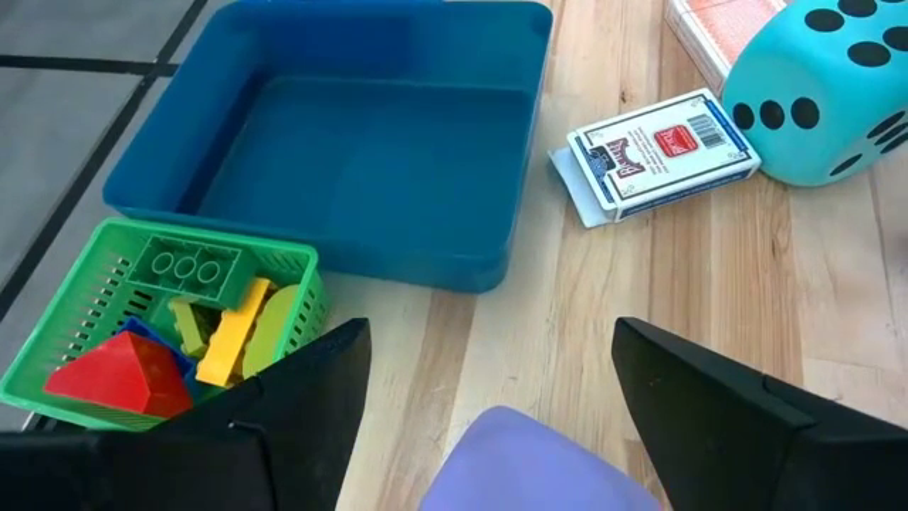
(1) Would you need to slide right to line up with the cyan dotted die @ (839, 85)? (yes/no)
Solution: yes
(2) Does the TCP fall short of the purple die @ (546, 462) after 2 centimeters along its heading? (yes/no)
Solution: yes
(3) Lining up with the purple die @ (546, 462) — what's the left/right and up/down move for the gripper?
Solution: right 2.2 centimeters / down 6.8 centimeters
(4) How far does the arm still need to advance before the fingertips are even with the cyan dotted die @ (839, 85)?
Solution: roughly 13.6 centimeters
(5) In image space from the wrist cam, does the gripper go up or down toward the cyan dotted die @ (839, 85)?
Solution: up
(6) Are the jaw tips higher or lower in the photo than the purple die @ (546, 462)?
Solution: higher
